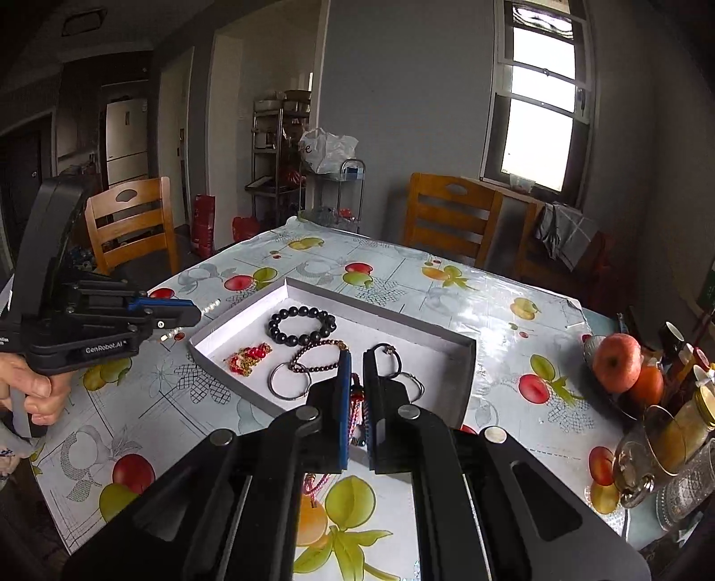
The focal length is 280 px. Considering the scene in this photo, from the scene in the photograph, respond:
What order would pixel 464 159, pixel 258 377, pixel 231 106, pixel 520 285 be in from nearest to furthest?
pixel 258 377
pixel 520 285
pixel 464 159
pixel 231 106

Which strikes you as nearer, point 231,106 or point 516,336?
point 516,336

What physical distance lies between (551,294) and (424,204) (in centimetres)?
77.9

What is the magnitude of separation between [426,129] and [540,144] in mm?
594

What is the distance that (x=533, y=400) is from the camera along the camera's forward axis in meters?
0.280

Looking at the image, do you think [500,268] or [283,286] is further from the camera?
[500,268]

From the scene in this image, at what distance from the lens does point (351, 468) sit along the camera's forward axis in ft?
0.693

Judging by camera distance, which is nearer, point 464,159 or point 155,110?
point 464,159

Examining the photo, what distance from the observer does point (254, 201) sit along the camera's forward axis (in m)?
2.625

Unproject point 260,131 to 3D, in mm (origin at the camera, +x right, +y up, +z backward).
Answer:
(-901, 1561, -2211)

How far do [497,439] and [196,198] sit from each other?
2584 millimetres

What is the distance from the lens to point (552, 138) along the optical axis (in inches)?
36.41

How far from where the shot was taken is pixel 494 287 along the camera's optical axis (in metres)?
0.529

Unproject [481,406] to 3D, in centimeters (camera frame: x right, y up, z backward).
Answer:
(14.9, -13.2, -27.8)

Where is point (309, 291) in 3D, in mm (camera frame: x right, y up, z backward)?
(-66, 3, -410)

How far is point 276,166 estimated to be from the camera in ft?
7.478

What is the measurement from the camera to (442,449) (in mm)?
61

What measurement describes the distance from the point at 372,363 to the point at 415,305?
35.5 centimetres

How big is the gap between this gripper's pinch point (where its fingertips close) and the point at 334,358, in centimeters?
20.7

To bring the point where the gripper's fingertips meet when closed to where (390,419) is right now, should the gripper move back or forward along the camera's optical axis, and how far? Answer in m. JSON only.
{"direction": "back", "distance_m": 0.050}

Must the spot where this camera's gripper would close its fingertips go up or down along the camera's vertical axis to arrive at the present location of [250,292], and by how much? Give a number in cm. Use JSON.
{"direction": "up", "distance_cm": 3.8}

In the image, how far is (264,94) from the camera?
2024 millimetres

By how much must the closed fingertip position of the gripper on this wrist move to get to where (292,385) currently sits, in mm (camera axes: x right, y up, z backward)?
(-69, -65, -160)

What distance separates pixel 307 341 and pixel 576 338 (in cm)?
48.0

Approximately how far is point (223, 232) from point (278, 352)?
247.1 centimetres

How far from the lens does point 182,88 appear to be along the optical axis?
208.4 centimetres

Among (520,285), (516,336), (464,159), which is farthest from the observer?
(464,159)
